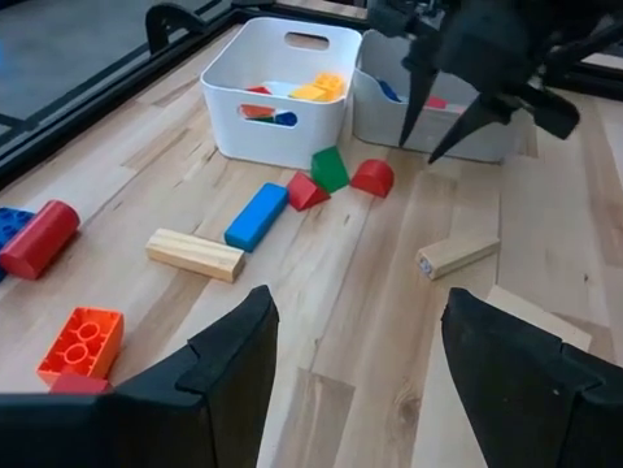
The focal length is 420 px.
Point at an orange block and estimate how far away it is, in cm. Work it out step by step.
Pixel: (83, 351)
Edges: (60, 334), (111, 365)
Size in pixels = sqrt((111 - 60)^2 + (365 - 334)^2) = 60 px
Actual size ≈ 3.8 cm
Distance from the camera = focal length * actual size / size in pixels = 420 * 3.8 / 60 = 26.6 cm
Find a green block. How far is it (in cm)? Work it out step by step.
Pixel: (331, 177)
Edges: (320, 151), (335, 189)
Size in pixels = sqrt((335 - 320)^2 + (189 - 151)^2) = 41 px
Actual size ≈ 4.1 cm
Distance from the camera = focal length * actual size / size in pixels = 420 * 4.1 / 41 = 42.0 cm
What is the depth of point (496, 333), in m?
0.078
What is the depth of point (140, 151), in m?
0.446
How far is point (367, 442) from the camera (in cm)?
25.5
